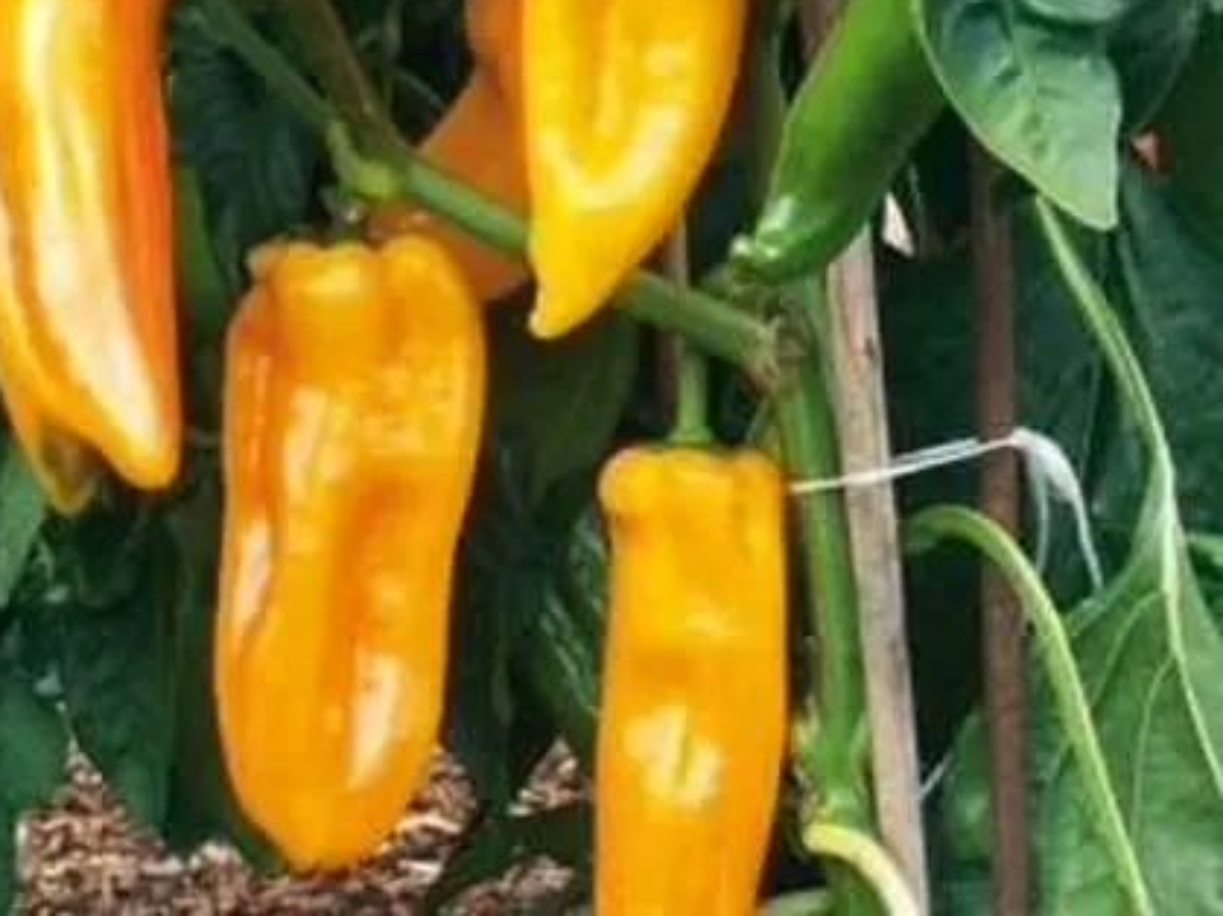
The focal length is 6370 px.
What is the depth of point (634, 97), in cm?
135.6
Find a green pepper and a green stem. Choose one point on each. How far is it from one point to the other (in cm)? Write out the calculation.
Green pepper: at (847, 129), depth ≈ 136.8 cm
Green stem: at (500, 220), depth ≈ 141.2 cm
Offset across the image ≈ 7.7 cm
Depth offset = 141.2 - 136.8 = 4.4 cm
Total distance = sqrt(offset across the image^2 + depth offset^2) = sqrt(7.7^2 + 4.4^2) = 8.9 cm
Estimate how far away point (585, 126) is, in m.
1.358
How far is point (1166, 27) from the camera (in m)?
1.456
